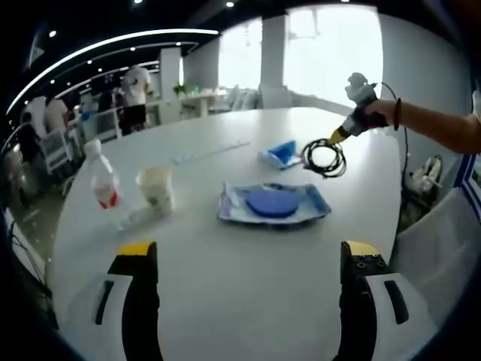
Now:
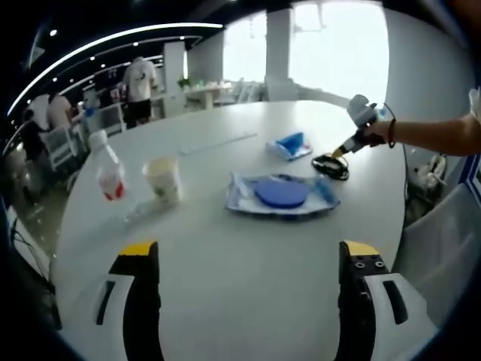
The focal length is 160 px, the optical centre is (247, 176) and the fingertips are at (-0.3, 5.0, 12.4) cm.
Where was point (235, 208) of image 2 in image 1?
[227, 217]
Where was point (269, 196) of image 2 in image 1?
[260, 206]
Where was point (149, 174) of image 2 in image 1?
[143, 183]
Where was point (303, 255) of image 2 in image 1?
[294, 263]
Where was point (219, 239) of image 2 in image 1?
[211, 248]
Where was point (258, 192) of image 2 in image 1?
[249, 202]
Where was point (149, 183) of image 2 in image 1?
[143, 192]
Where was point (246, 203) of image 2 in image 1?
[237, 212]
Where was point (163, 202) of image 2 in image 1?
[156, 211]
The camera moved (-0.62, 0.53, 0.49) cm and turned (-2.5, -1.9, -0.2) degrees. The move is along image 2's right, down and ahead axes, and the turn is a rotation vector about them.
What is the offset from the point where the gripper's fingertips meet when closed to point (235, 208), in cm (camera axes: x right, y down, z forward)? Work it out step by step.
Match in image 1: (227, 217)
Lens distortion: small
Without the rotation = (227, 217) rotated by (2.5, 1.9, 0.2) degrees = (232, 209)
Disparity in x = 232 - 235 = -3 px, too small to triangulate
Depth by eye ~ 26.5 cm
Right of the camera = (x - centre x) * depth / focal length = (235 - 247) * 26.5 / 160 = -2.0 cm
Down from the camera = (y - centre y) * depth / focal length = (208 - 176) * 26.5 / 160 = 5.3 cm
Offset = (right, down, depth) - fingertips = (-2.0, 5.3, 26.5) - (-0.3, 5.0, 12.4) = (-1.7, 0.3, 14.1) cm
Between the fingers? no
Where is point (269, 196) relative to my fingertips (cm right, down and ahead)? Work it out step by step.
Match in image 1: (260, 206)
Lens distortion: small
Without the rotation = (260, 206) rotated by (2.5, 1.9, 0.2) degrees = (265, 199)
Disparity in x = 265 - 269 = -4 px, too small to triangulate
Depth by eye ~ 29.2 cm
Right of the camera = (x - centre x) * depth / focal length = (269 - 247) * 29.2 / 160 = 4.0 cm
Down from the camera = (y - centre y) * depth / focal length = (196 - 176) * 29.2 / 160 = 3.6 cm
Offset = (right, down, depth) - fingertips = (4.0, 3.6, 29.2) - (-0.3, 5.0, 12.4) = (4.3, -1.4, 16.8) cm
Between the fingers? no
